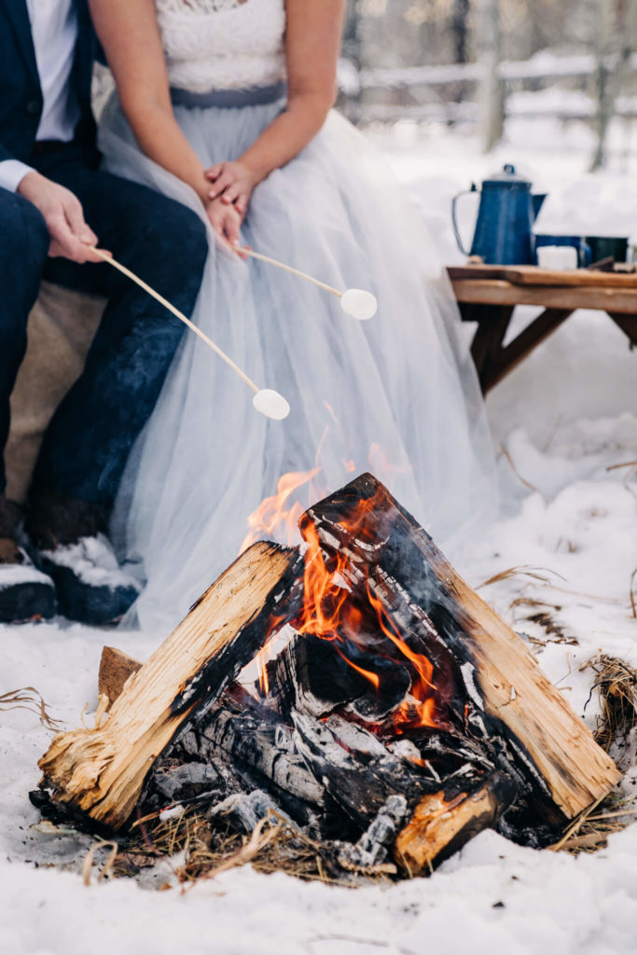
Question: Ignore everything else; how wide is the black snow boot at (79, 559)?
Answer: 0.10 m

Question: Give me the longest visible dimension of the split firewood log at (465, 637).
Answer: 0.43 m

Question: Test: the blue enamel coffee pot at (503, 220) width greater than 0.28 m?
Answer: no

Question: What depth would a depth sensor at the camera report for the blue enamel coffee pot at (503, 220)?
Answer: 2.02 m

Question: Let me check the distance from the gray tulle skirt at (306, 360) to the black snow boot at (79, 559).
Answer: 0.45 m

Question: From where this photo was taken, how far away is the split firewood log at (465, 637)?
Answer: 1.19 m

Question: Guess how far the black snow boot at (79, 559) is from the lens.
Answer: 1.62 m

